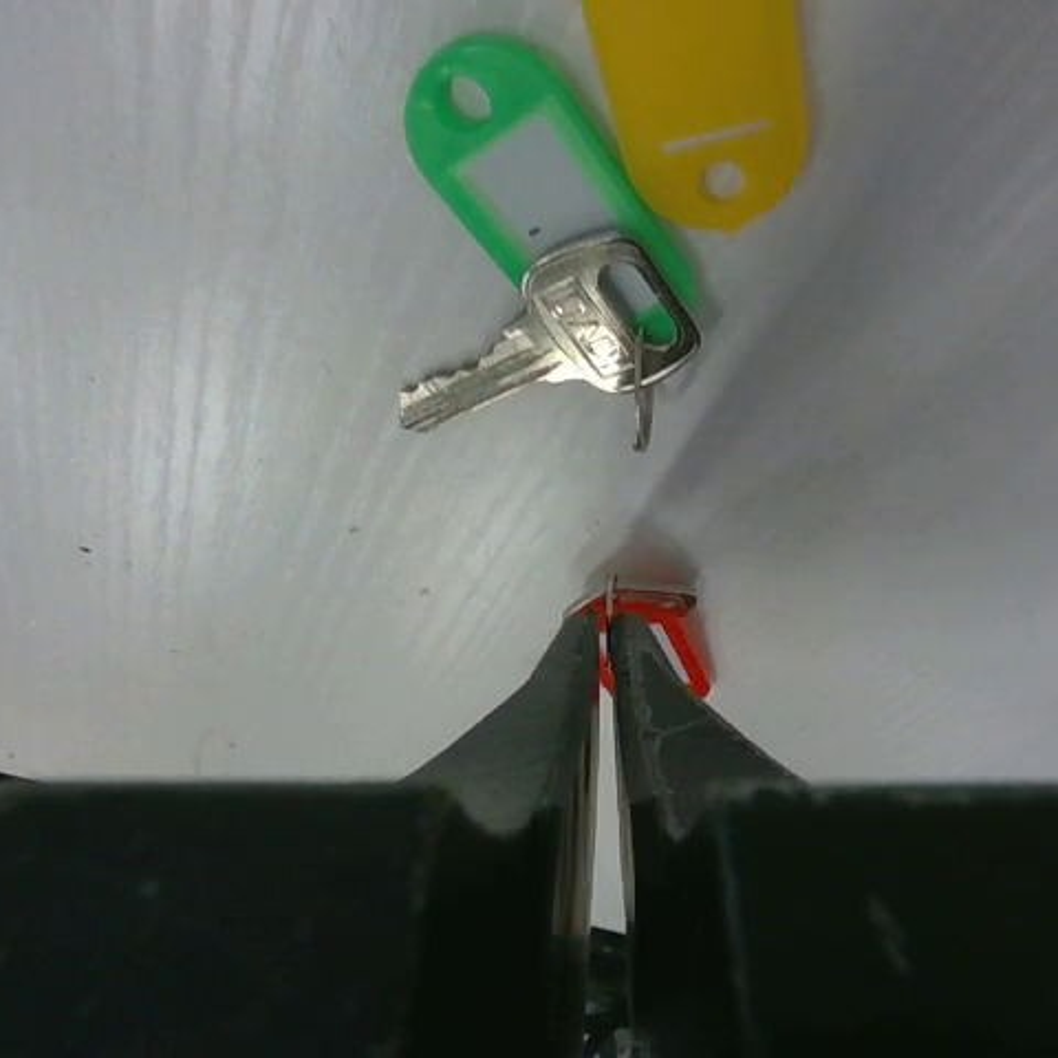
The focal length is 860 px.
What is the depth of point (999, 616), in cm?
16.7
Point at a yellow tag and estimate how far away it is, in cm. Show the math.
Position in the image: (702, 76)
Edges: (616, 115), (805, 115)
Span in the image = 805 - 616 = 189 px
Physical span: about 2.2 cm
Distance from the camera = focal length * physical span / span in the image = 860 * 2.2 / 189 = 10.0 cm
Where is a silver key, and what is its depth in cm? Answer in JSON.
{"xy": [569, 336], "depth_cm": 12.3}
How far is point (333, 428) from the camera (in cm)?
14.5
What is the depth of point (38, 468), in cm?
15.8
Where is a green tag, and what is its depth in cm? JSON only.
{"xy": [521, 166], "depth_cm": 10.8}
